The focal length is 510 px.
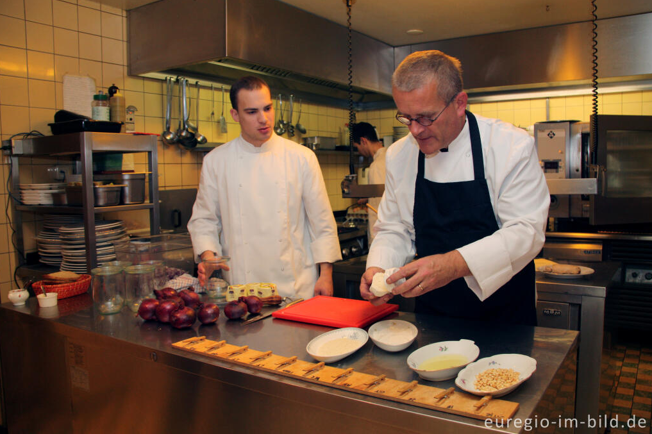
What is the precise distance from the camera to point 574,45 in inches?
181

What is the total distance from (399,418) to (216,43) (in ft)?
9.51

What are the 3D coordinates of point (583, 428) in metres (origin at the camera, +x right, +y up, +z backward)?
(1.31, -1.08, -2.58)

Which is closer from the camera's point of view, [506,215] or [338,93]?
[506,215]

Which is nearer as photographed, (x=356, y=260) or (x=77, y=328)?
(x=77, y=328)

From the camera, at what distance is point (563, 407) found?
1.43 m

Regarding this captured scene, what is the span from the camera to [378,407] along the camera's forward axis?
44.7 inches

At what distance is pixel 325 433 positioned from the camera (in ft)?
4.15

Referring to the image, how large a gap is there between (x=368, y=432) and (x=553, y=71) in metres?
4.47

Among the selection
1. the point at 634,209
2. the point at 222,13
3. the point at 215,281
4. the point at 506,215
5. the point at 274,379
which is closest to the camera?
the point at 274,379

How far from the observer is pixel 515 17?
4.43 metres

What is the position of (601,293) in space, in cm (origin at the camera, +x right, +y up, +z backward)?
(143, -40, -263)

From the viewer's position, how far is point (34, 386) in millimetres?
2062

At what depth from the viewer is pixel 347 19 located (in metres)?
4.37

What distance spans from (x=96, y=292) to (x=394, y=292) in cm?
117

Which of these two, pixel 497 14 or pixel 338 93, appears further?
pixel 338 93

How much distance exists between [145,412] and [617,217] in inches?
144

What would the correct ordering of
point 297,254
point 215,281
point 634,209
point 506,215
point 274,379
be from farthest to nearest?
point 634,209
point 297,254
point 215,281
point 506,215
point 274,379

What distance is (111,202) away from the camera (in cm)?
312

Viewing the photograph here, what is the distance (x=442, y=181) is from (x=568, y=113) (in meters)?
4.10

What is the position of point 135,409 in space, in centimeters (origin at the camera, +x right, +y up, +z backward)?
(-63, -64, -167)

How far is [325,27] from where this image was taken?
433cm

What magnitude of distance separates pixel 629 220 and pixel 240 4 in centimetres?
333
